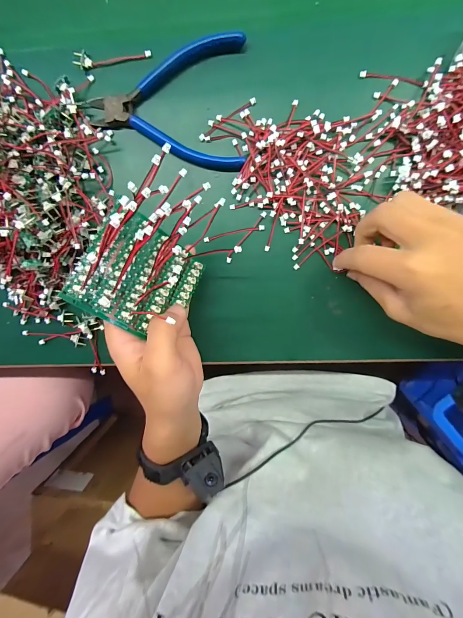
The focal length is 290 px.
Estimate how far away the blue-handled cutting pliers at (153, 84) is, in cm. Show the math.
Opposite edges: (93, 123), (245, 37)
Actual size across the view ≈ 15.5 cm
Size in pixels = √((245 - 93)² + (123 - 37)²) = 175 px
Distance = focal length · actual size / size in pixels = 290 · 15.5 / 175 = 25.7 cm
